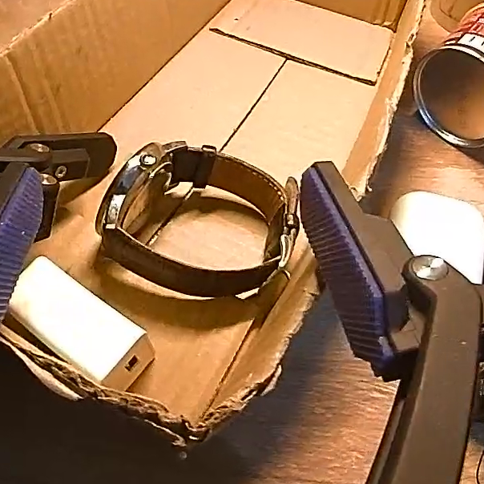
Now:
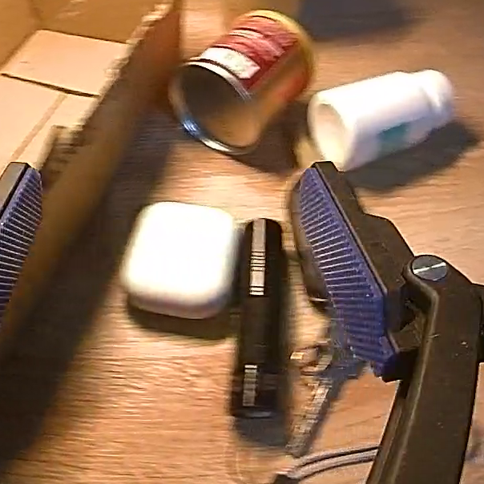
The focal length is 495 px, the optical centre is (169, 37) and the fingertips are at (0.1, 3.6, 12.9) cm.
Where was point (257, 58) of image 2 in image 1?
out of view
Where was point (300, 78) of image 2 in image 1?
out of view
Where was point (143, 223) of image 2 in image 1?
[405, 212]
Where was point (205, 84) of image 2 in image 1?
[454, 71]
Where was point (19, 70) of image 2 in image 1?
[233, 27]
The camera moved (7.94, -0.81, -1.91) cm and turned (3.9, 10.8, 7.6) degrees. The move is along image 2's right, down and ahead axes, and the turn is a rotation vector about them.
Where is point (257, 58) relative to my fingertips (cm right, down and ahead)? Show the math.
Same point in image 1: out of view, so can't triangulate
Depth by eye ≈ 24.2 cm
Right of the camera = (x - centre x) · depth / focal length = (257 - 169) · 24.2 / 495 = 4.3 cm
Down from the camera = (y - centre y) · depth / focal length = (58 - 37) · 24.2 / 495 = 1.0 cm
Offset = (right, down, depth) - fingertips = (4.3, 1.0, 24.2) - (0.1, 3.6, 12.9) = (4.2, -2.6, 11.3) cm
Between the fingers? no
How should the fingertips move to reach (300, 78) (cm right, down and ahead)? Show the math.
Same point in image 1: out of view, so can't triangulate
Depth by eye ≈ 25.5 cm
Right of the camera ≈ 6.9 cm
Down from the camera ≈ 2.2 cm
Offset = (right, down, depth) - fingertips = (6.9, 2.2, 25.5) - (0.1, 3.6, 12.9) = (6.8, -1.4, 12.6) cm
Between the fingers? no
